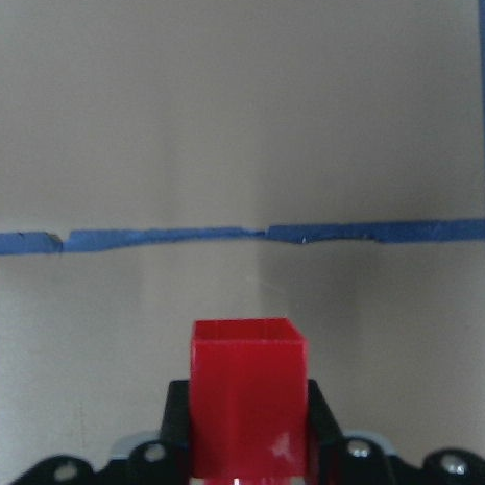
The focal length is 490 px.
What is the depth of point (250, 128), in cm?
22.0
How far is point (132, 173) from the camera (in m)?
0.218
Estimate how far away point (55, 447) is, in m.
0.217
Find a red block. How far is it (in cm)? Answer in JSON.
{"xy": [247, 402], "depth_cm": 13.5}
